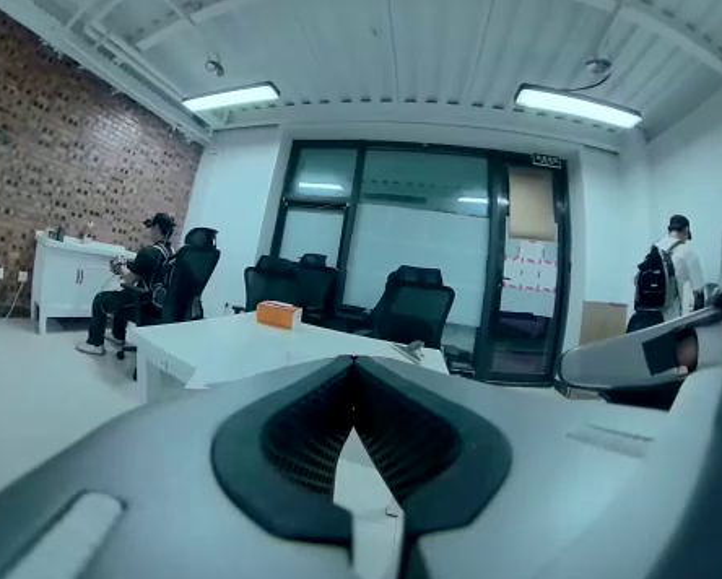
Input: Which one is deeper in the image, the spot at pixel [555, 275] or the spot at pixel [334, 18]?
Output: The spot at pixel [555, 275].
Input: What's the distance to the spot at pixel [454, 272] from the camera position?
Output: ~8.4 feet.
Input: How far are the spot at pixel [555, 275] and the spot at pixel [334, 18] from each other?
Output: ~10.7 feet.
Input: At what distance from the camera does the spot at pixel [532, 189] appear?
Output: ~7.6 feet.
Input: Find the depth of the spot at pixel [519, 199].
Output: ~7.7 feet.
